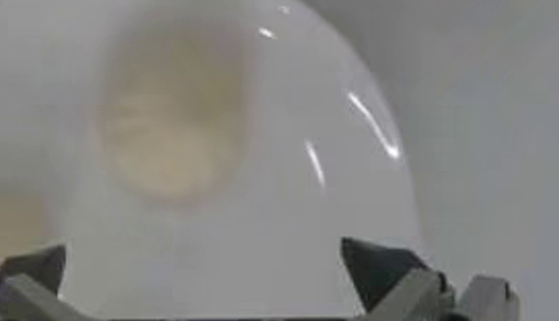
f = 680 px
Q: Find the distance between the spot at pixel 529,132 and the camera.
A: Around 46.4 cm.
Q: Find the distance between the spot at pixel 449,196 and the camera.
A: Around 44.4 cm.
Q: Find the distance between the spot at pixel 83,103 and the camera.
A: Around 33.4 cm.
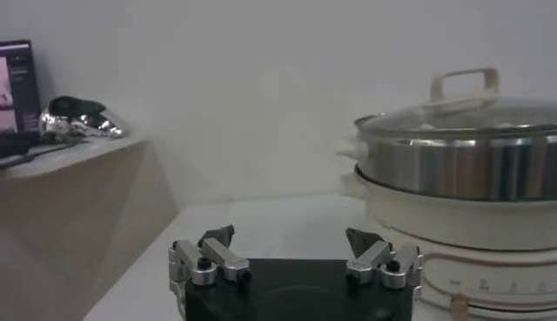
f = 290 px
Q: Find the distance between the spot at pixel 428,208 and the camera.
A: Around 32.1 cm.
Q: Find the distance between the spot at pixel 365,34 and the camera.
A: Around 68.3 cm.
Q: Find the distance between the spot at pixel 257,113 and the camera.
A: Around 73.2 cm.
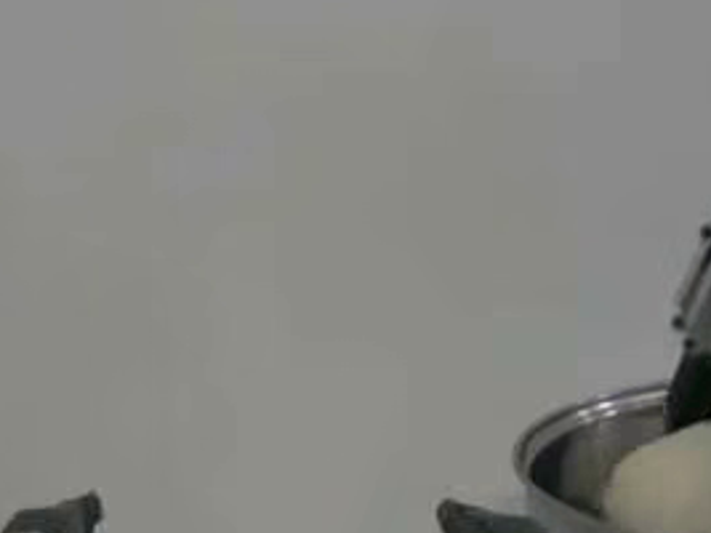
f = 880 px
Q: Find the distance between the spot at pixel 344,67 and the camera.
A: Around 69.8 cm.
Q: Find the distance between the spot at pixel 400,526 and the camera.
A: Around 72.3 cm.
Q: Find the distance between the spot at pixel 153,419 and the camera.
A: Around 70.7 cm.
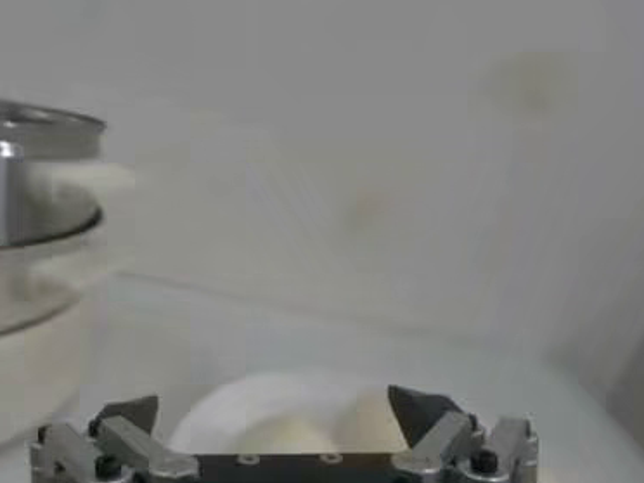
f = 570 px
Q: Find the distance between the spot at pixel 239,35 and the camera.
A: Around 68.5 cm.
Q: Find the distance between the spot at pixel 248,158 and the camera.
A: Around 70.1 cm.
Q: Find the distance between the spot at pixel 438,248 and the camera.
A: Around 70.8 cm.
